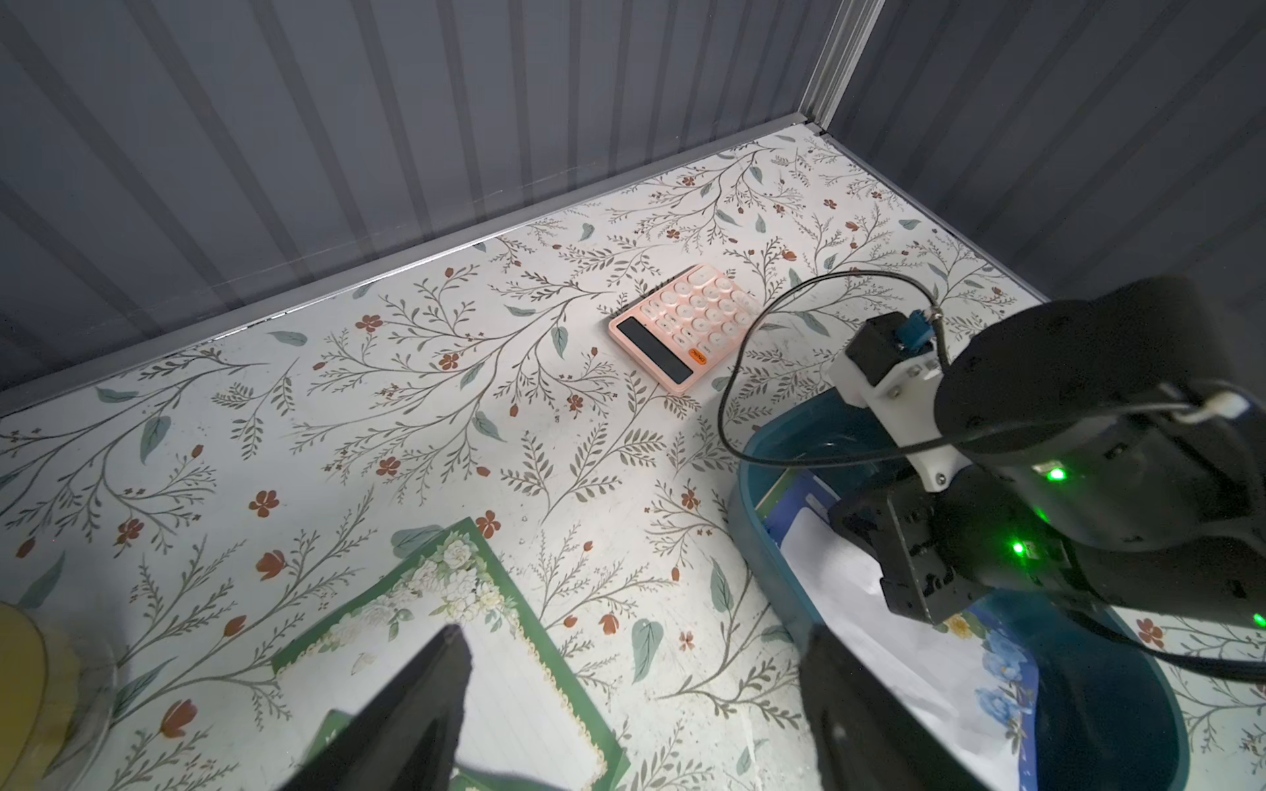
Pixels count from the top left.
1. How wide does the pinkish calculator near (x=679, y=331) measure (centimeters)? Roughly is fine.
9 cm
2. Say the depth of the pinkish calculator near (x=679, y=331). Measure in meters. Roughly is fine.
0.39 m
